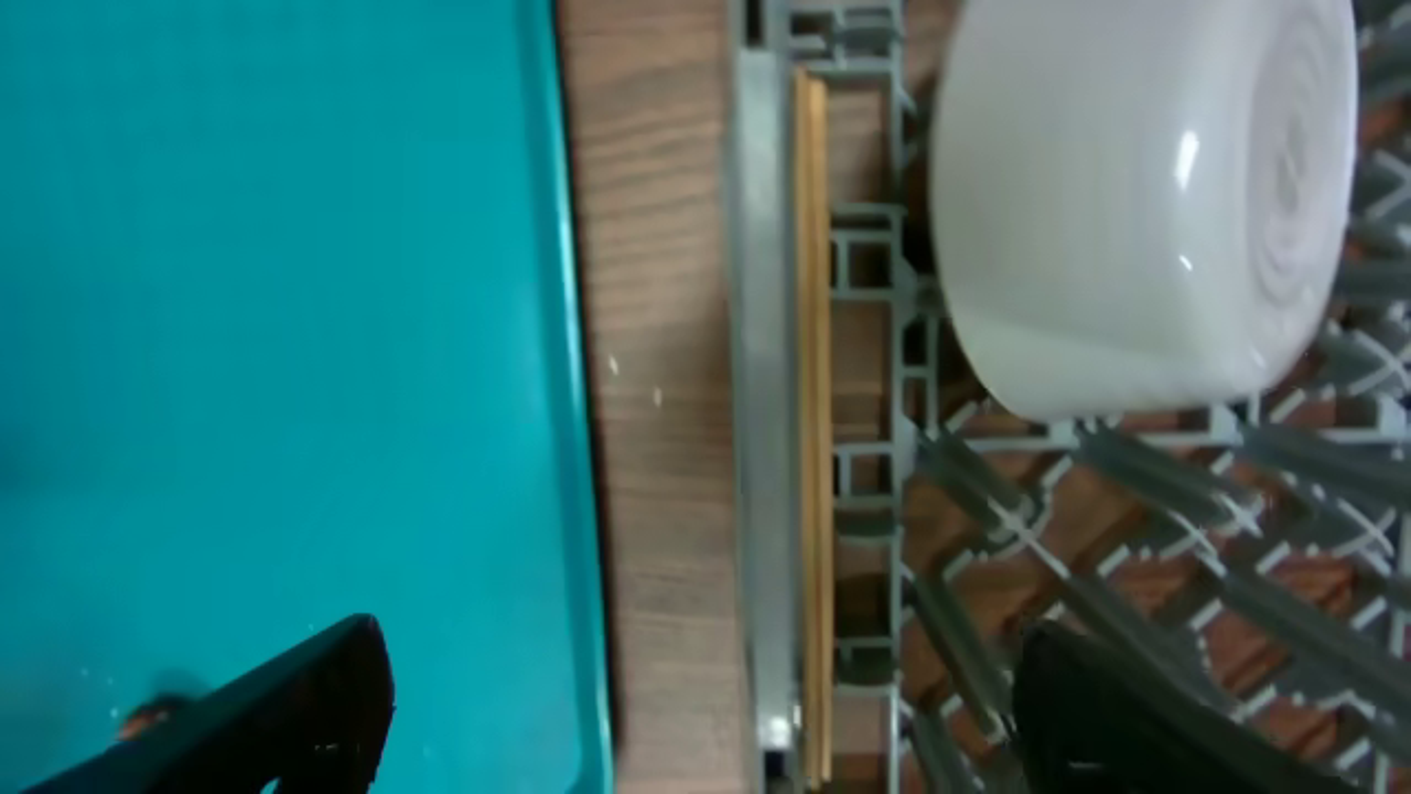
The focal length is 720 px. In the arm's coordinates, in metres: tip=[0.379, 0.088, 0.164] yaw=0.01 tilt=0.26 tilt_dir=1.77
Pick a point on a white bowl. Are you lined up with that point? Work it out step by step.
White bowl: pixel (1147, 199)
Going straight down, the gripper lands at: (724, 409)
Error right in the picture ≈ 0.075 m
Error up in the picture ≈ 0.063 m
Picture right, in the arm's axes = (cos(yaw), sin(yaw)) = (cos(0.01), sin(0.01)) = (1.000, 0.010)
Picture up, in the arm's axes = (-sin(yaw), cos(yaw)) = (-0.010, 1.000)
Move = error right × picture right + error up × picture up = 0.075 × (1.000, 0.010) + 0.063 × (-0.010, 1.000) = (0.074, 0.064) m
Target = tip + move = (0.379, 0.088) + (0.074, 0.064) = (0.453, 0.152) m
Distance to move = √(0.074² + 0.064²) = 0.098 m
Lined up (within 0.02 m)? 0.098 ≥ 0.02, so no
